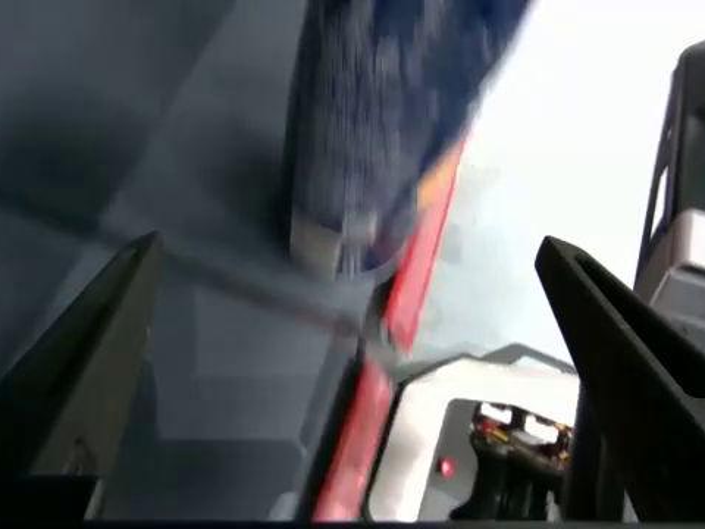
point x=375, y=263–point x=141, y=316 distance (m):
0.125
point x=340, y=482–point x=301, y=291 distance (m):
0.084
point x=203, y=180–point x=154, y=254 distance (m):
0.137
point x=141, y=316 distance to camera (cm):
10.6
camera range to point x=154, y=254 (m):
0.115
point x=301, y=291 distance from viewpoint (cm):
22.8
